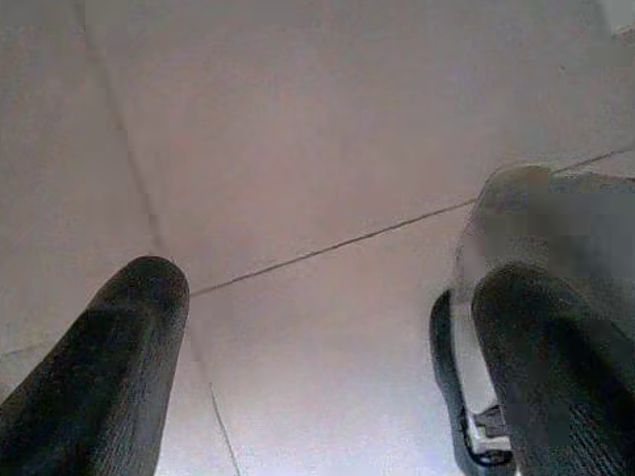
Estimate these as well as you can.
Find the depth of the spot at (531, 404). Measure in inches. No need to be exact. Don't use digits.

Three inches.

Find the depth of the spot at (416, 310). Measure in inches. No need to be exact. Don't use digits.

Twenty-one inches.

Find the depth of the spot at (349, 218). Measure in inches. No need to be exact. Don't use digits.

Twenty-one inches.

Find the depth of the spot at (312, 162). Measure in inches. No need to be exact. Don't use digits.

Twenty-one inches.

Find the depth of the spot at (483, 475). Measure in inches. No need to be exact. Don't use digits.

Twenty-one inches.

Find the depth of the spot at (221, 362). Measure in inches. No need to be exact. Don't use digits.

Twenty-two inches.

